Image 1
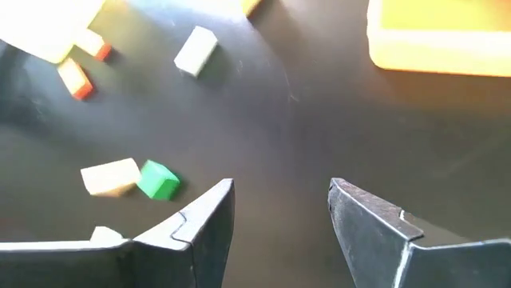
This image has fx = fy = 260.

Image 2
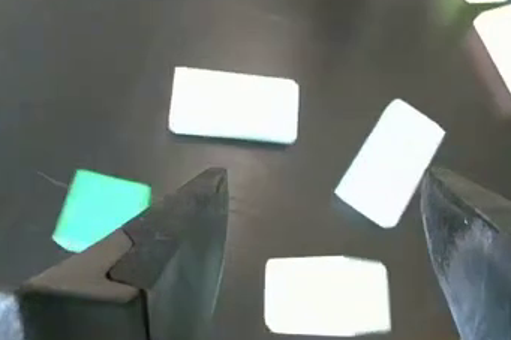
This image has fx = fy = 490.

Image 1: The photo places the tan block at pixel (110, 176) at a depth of 13.1 inches.
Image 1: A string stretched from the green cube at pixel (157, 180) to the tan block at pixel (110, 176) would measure 3.3 inches.
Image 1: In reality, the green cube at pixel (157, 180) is 1.8 inches wide.
